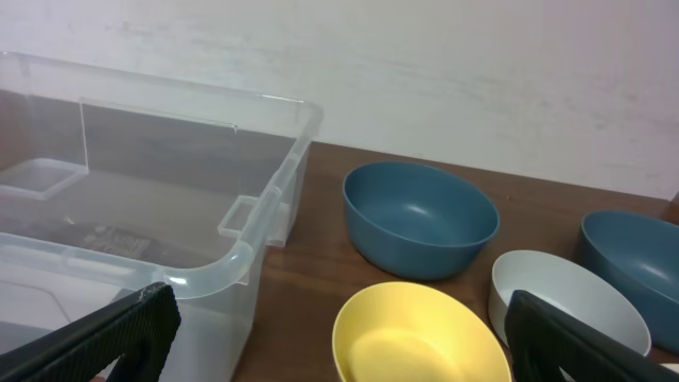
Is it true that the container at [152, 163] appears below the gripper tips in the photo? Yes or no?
no
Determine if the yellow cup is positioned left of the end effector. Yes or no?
no
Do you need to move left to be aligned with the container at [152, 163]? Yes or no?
yes
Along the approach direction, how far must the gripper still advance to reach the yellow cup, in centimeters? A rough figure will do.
14
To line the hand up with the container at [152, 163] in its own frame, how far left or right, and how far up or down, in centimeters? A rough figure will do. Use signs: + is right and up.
[-23, -7]
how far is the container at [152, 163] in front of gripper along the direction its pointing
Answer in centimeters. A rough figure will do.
32
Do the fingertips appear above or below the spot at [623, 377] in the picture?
above
